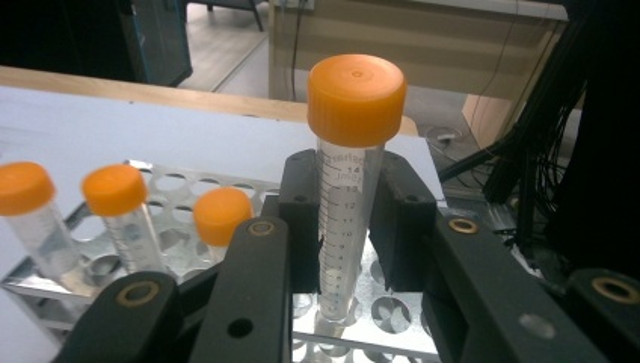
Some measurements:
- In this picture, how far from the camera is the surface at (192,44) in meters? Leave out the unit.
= 2.7
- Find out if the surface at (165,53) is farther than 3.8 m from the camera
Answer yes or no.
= no
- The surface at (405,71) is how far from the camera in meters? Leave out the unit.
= 1.5
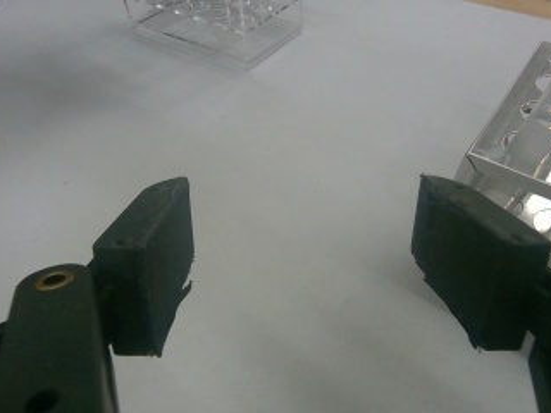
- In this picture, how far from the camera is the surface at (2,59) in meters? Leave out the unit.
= 0.3
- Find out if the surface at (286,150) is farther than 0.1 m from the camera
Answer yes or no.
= yes
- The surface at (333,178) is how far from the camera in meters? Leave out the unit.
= 0.2
